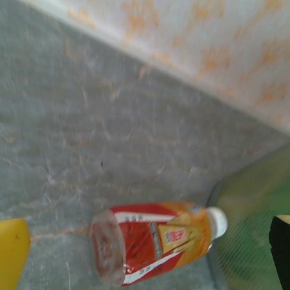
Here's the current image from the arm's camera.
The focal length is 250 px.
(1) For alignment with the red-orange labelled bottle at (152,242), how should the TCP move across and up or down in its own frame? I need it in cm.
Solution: Right: 0.3 cm and down: 8.3 cm
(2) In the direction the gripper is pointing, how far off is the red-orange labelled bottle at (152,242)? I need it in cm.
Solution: 6.8 cm
